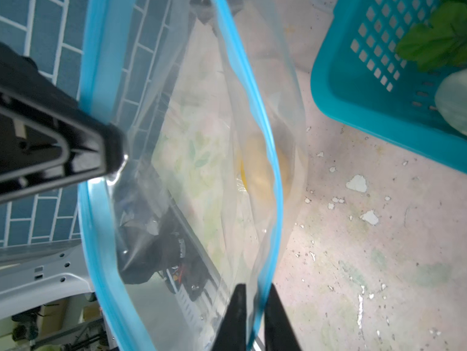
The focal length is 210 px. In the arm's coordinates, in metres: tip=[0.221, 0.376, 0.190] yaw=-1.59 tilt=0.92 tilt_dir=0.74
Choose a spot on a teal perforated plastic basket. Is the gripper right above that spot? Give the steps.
Teal perforated plastic basket: pixel (388, 96)
Spot straight below the gripper: (358, 245)
Error right in the picture ≈ 0.043 m
Error up in the picture ≈ 0.137 m
Picture right, in the arm's axes = (cos(yaw), sin(yaw)) = (cos(-1.59), sin(-1.59)) = (-0.019, -1.000)
Picture up, in the arm's axes = (-sin(yaw), cos(yaw)) = (1.000, -0.019)
Move = error right × picture right + error up × picture up = 0.043 × (-0.019, -1.000) + 0.137 × (1.000, -0.019) = (0.136, -0.046) m
New position = tip + move = (0.221, 0.376) + (0.136, -0.046) = (0.357, 0.330) m
Distance to move = √(0.136² + (-0.046)²) = 0.144 m
Lined up (within 0.02 m)? 0.144 ≥ 0.02, so no
